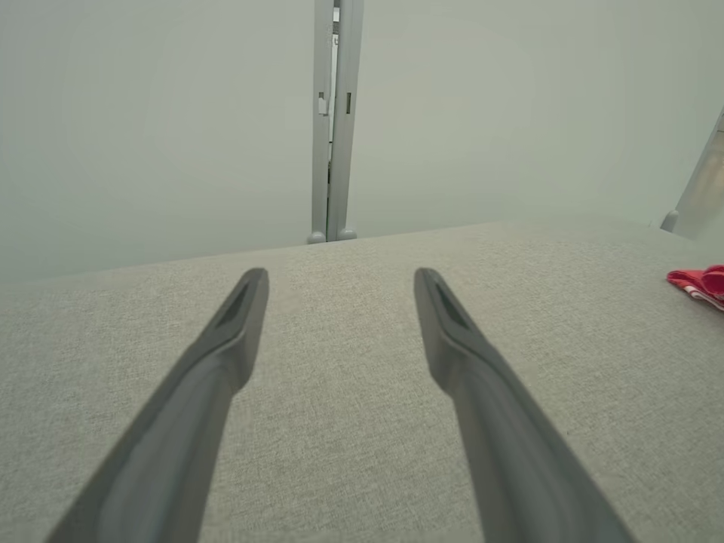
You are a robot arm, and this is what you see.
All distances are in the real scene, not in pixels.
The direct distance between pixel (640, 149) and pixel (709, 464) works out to 95.5cm.
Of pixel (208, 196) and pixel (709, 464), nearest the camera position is pixel (709, 464).
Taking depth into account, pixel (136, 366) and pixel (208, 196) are 44.6cm apart.
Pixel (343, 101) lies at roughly 62.8cm from the camera.
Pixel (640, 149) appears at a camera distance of 93.8cm.
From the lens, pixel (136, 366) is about 23.2cm away.
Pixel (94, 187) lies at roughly 53.4cm from the camera.
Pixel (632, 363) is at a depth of 28.9cm.
